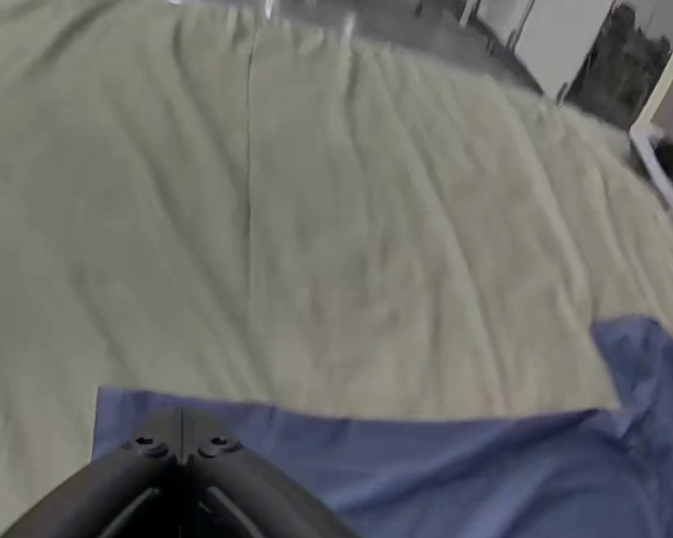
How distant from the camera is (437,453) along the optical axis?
286 mm

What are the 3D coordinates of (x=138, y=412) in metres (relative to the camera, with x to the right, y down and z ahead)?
(-0.101, 0.079, 0.227)

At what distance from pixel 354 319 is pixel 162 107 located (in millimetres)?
279

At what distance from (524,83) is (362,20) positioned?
1182mm

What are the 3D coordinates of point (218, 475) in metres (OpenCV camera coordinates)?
(-0.020, 0.040, 0.082)

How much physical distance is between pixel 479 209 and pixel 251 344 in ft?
1.07

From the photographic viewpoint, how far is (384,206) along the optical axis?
1.438 ft

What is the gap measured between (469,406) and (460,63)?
9.093 ft

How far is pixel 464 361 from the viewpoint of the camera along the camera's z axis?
0.35m

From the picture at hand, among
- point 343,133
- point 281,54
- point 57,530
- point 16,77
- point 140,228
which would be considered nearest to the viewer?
point 57,530

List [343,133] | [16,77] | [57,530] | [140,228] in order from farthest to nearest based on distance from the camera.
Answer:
1. [343,133]
2. [16,77]
3. [140,228]
4. [57,530]

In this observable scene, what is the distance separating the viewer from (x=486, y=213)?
19.91 inches

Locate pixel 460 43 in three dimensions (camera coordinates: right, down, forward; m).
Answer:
(0.965, -1.533, 3.051)

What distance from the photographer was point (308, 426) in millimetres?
263

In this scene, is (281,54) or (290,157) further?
(281,54)

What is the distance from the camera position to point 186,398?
9.58 inches

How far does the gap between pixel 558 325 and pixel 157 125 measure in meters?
0.42

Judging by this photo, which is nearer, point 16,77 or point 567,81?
point 16,77

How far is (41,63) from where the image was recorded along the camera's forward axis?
0.40 meters

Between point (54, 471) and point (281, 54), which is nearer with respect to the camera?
point (54, 471)

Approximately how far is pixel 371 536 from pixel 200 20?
26.46 inches

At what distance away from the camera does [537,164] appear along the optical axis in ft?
2.19

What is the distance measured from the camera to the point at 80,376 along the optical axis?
0.23 metres
